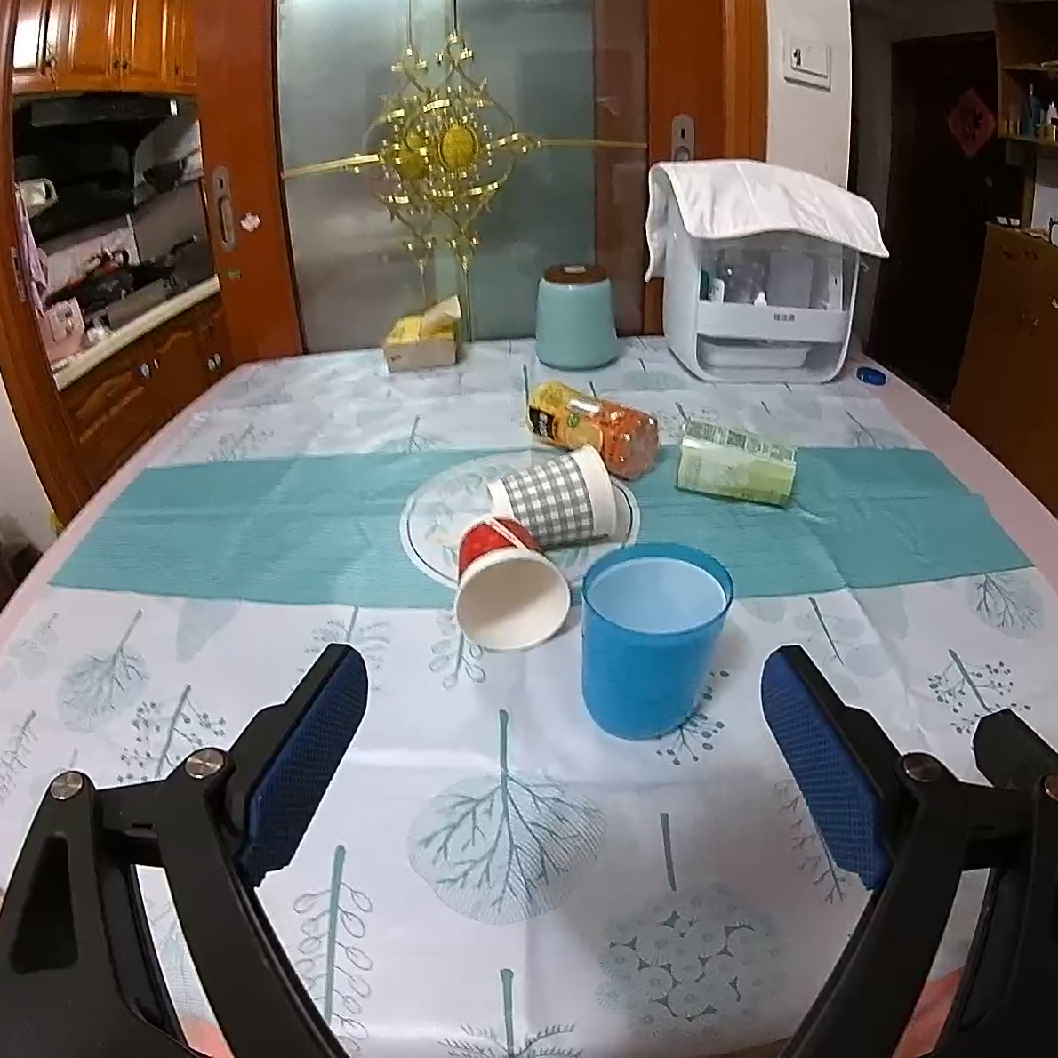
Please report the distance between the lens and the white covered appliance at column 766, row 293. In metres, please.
0.666 m from the camera.
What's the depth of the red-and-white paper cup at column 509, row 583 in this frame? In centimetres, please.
Its depth is about 33.2 cm.
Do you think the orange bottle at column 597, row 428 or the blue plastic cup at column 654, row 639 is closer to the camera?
The blue plastic cup, by the look of it.
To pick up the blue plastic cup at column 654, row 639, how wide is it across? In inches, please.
Around 2.6 in, I'd say.
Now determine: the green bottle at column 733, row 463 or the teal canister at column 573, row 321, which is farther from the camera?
The teal canister.
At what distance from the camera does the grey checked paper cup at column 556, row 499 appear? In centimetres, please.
39.9 cm.
